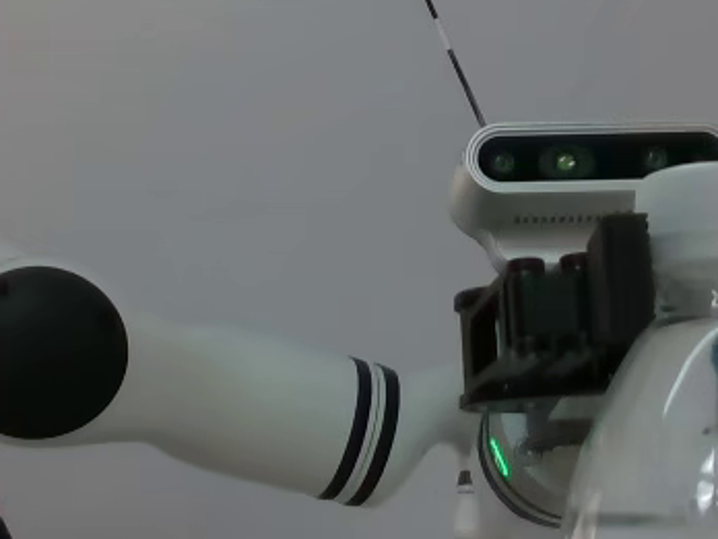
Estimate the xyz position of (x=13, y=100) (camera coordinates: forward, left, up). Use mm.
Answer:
(823, 223, 110)

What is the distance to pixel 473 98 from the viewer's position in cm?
82.0

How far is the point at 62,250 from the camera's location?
32.73 inches

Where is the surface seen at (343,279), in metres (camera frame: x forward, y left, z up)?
(0.831, 0.010, -0.007)

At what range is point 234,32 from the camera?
0.817m

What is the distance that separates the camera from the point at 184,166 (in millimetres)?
826

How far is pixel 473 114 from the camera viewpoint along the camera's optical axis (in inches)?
32.31

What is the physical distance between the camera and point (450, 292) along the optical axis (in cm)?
83.1

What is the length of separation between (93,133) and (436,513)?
1.109ft

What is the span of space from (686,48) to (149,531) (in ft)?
1.568

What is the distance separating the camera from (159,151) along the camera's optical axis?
825 mm

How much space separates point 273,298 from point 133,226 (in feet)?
0.338

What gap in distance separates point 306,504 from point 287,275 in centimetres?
15.4

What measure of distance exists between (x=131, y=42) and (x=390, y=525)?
0.362 meters

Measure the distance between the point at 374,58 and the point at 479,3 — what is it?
7.8 cm

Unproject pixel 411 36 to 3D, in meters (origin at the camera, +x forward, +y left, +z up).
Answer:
(0.815, -0.034, 0.153)

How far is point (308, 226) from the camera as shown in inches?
32.61

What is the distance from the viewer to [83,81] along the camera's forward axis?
82.1 cm
